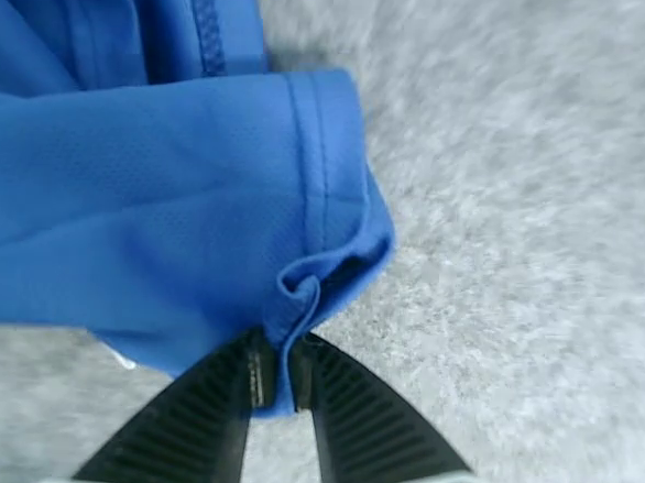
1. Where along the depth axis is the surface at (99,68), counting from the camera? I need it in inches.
about 4.7 inches
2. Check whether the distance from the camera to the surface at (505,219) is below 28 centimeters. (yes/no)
yes
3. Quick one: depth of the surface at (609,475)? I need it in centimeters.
about 18.1 centimeters
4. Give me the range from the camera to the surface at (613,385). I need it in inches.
about 6.6 inches
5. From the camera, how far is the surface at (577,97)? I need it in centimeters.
about 13.3 centimeters
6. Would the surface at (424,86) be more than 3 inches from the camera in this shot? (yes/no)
yes
